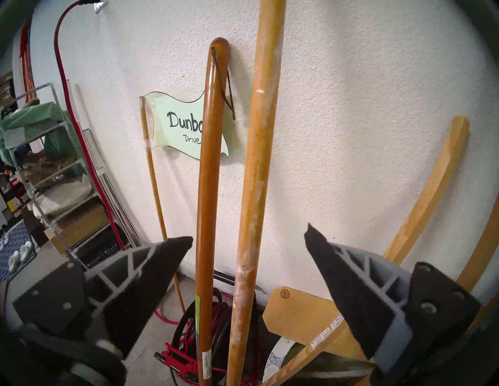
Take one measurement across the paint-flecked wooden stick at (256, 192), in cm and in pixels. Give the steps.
Physical span ≈ 2.3 cm
Edge pixels: (242, 191), (266, 193)
Span in pixels = √((266 - 242)² + (193 - 191)²) = 24 px
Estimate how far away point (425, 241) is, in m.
0.288
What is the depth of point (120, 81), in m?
0.431
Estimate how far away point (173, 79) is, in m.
0.358
